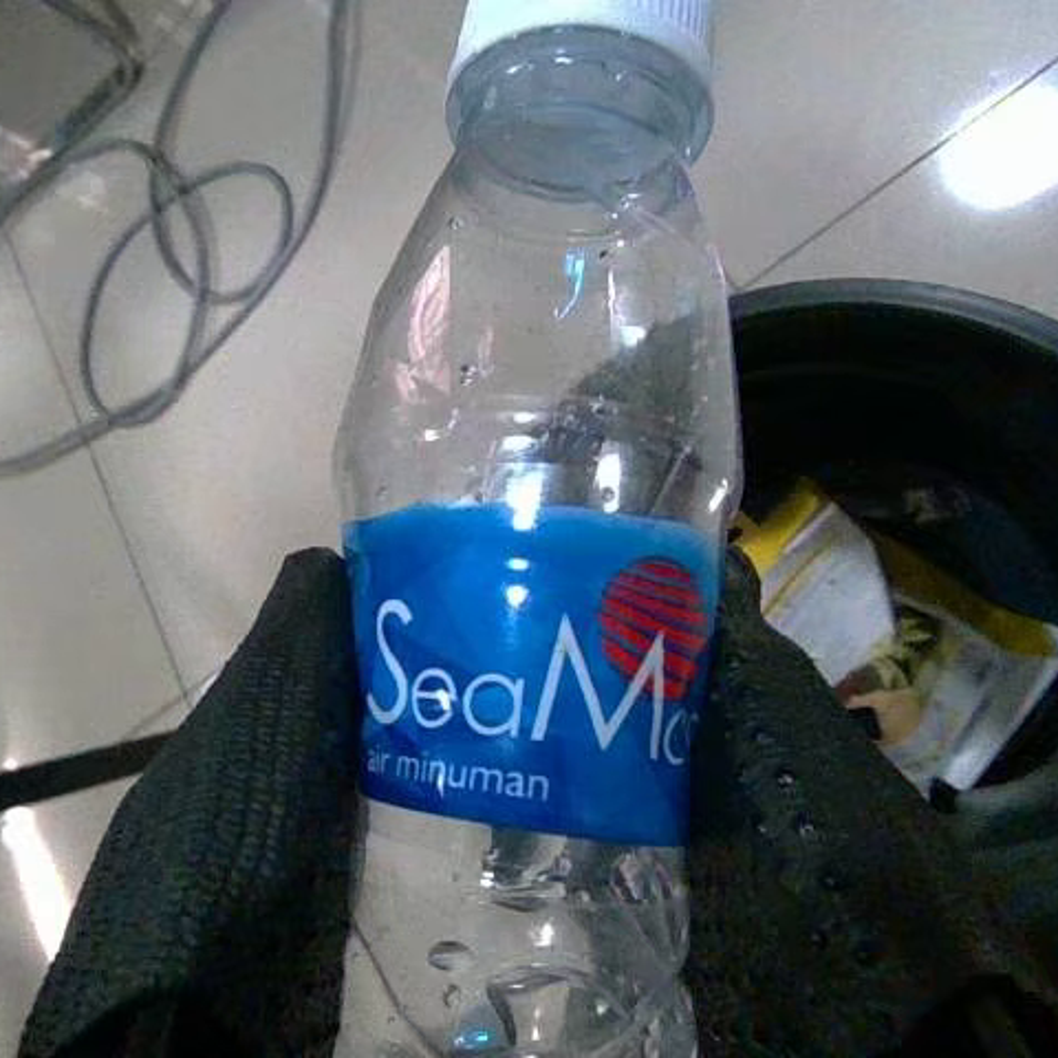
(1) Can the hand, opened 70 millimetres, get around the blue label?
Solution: Yes
